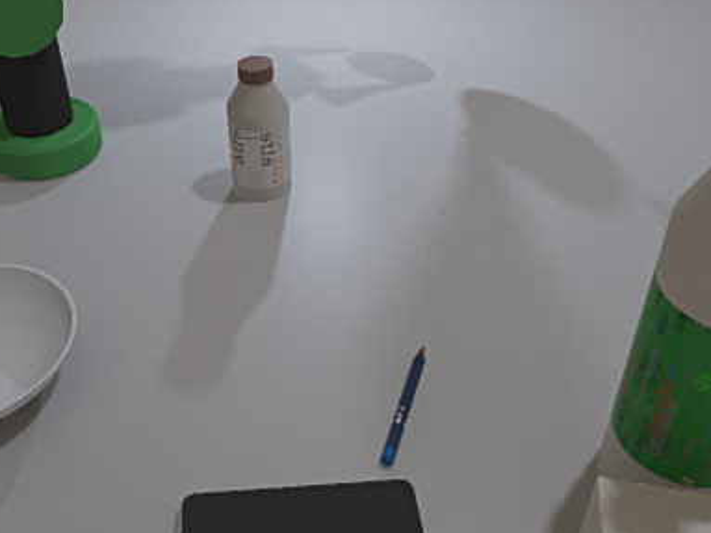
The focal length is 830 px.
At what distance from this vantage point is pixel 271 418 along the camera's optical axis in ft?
1.806

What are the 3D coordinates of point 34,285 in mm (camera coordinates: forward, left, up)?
(605, 240, -14)

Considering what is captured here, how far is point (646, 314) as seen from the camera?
0.447 metres

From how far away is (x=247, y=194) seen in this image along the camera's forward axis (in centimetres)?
73.6

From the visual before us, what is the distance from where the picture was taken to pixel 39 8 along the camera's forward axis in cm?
67.1

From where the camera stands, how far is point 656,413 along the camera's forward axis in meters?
0.457

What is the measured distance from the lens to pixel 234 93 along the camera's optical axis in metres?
0.691

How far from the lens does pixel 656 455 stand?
471mm

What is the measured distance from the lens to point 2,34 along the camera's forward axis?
672mm

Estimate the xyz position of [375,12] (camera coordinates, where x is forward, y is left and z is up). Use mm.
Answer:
(1067, -26, 327)

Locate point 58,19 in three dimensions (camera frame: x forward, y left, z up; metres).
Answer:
(0.683, 0.253, 0.211)

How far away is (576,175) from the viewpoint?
77.8 cm
